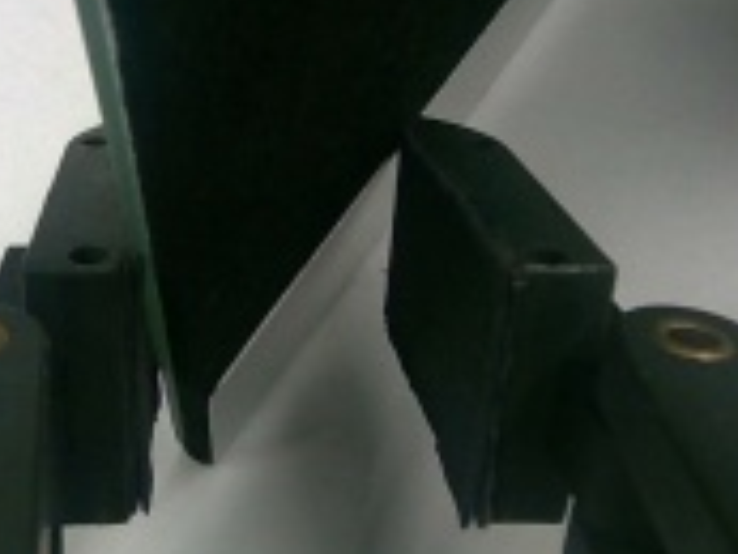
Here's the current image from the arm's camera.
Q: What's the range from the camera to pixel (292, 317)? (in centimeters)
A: The camera is 11.3 cm from pixel (292, 317).
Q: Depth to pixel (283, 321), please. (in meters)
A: That's 0.111 m.
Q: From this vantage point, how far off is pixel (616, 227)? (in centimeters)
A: I'd estimate 13.4 cm.
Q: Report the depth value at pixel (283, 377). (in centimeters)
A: 12.2 cm.
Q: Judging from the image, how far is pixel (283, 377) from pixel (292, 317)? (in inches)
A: Around 0.5 in, point to point.
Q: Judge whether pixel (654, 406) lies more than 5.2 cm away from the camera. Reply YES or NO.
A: YES
